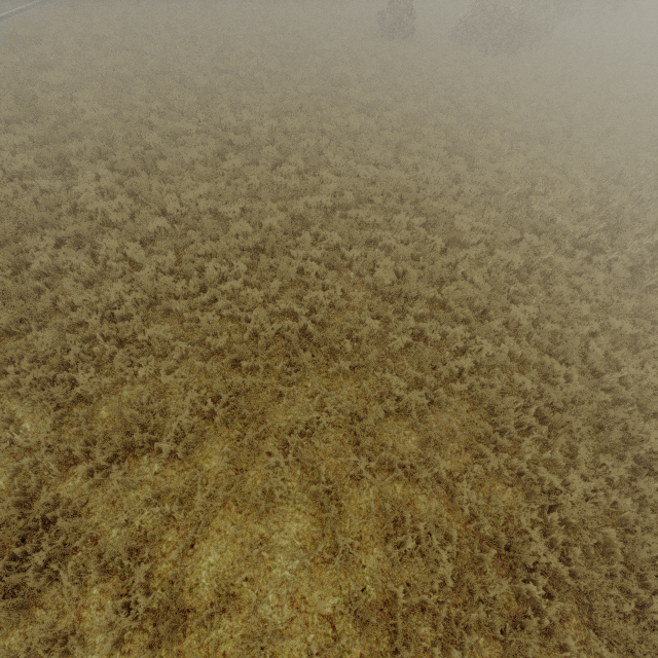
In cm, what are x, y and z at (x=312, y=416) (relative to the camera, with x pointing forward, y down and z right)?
(604, 161, -31)

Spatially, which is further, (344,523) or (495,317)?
(495,317)

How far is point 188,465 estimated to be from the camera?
5730 mm

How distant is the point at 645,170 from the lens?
14.3 m

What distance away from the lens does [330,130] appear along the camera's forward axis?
555 inches

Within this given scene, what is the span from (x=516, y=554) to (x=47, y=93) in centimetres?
2129

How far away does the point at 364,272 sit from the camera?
9.13 meters

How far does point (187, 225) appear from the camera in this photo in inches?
369

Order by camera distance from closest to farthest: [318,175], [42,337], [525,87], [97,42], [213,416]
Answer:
[213,416] < [42,337] < [318,175] < [97,42] < [525,87]

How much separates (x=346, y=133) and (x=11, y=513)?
51.9 ft

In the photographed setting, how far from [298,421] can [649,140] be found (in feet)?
77.4

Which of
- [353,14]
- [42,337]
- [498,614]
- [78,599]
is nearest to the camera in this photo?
[78,599]

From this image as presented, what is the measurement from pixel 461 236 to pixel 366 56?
18.6m

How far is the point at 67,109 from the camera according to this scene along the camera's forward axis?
1256 cm

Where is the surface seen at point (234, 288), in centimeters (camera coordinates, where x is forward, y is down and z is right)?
(808, -100, -231)

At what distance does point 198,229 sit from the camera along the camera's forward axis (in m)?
9.59

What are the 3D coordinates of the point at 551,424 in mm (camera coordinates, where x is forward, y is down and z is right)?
(6887, 1991, 4659)

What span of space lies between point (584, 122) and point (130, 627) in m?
25.0

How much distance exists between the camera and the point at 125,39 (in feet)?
58.8

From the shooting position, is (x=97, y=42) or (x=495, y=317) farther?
(x=97, y=42)

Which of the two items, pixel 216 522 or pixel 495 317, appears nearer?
pixel 216 522

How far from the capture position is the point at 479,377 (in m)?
7.30

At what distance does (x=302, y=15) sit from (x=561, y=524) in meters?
34.7
